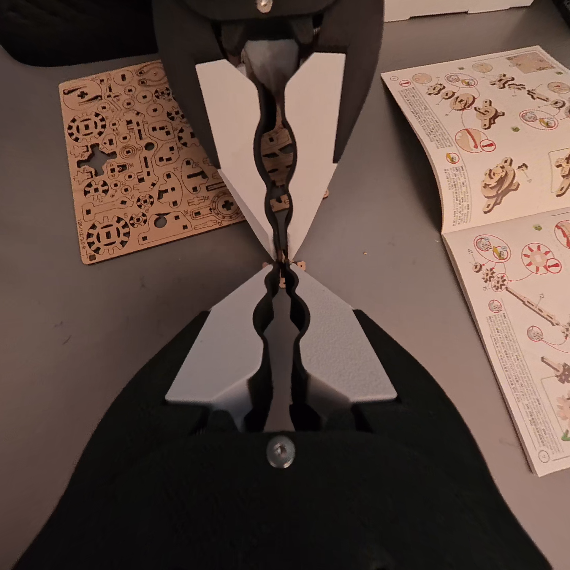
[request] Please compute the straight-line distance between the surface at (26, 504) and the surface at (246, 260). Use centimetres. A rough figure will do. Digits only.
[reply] 19
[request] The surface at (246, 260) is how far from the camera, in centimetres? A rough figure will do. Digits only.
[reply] 17
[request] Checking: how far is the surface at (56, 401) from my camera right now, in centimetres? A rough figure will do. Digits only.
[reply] 15
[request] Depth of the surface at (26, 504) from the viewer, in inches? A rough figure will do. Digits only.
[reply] 5
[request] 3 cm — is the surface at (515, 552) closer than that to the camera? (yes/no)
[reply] no
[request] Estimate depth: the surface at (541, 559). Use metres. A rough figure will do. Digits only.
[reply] 0.04
